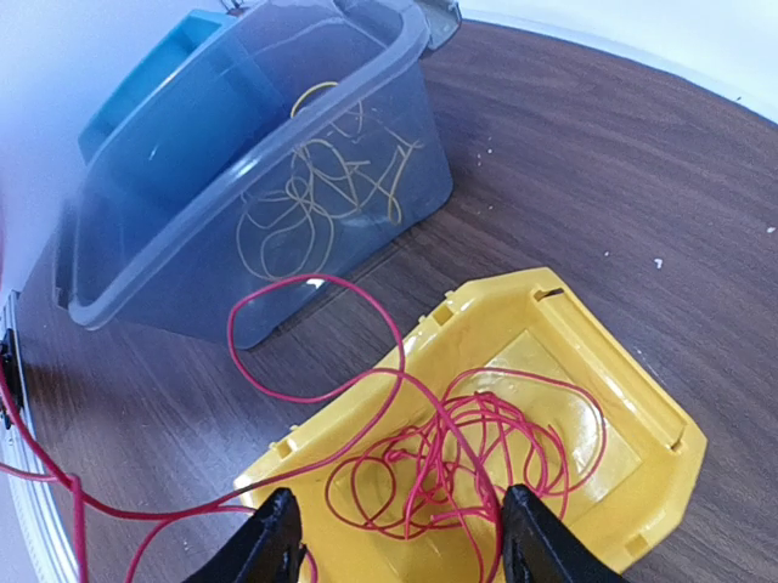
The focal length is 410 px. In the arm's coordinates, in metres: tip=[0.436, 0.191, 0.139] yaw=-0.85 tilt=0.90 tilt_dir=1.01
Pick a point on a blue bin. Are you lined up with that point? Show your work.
Blue bin: pixel (265, 151)
Spot straight below the gripper: (482, 485)
Offset right in the picture ≈ -0.054 m
Offset up in the picture ≈ 0.127 m
Picture right, in the arm's axes = (cos(yaw), sin(yaw)) = (cos(-0.85), sin(-0.85)) = (0.660, -0.751)
Picture up, in the arm's axes = (-sin(yaw), cos(yaw)) = (0.751, 0.660)
Move = offset right × picture right + offset up × picture up = -0.054 × (0.660, -0.751) + 0.127 × (0.751, 0.660) = (0.060, 0.124) m
New position = tip + move = (0.436, 0.191) + (0.060, 0.124) = (0.496, 0.315) m
Distance to move = √(0.060² + 0.124²) = 0.138 m
Lined up (within 0.02 m)? 0.138 ≥ 0.02, so no
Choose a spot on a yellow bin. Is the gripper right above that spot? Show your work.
Yellow bin: pixel (519, 321)
Spot straight below the gripper: (482, 485)
Offset right in the picture ≈ 0.027 m
Offset up in the picture ≈ 0.081 m
Picture right, in the arm's axes = (cos(yaw), sin(yaw)) = (cos(-0.85), sin(-0.85)) = (0.660, -0.751)
Picture up, in the arm's axes = (-sin(yaw), cos(yaw)) = (0.751, 0.660)
Move = offset right × picture right + offset up × picture up = 0.027 × (0.660, -0.751) + 0.081 × (0.751, 0.660) = (0.079, 0.033) m
New position = tip + move = (0.436, 0.191) + (0.079, 0.033) = (0.515, 0.224) m
Distance to move = √(0.079² + 0.033²) = 0.086 m
Lined up (within 0.02 m)? 0.086 ≥ 0.02, so no
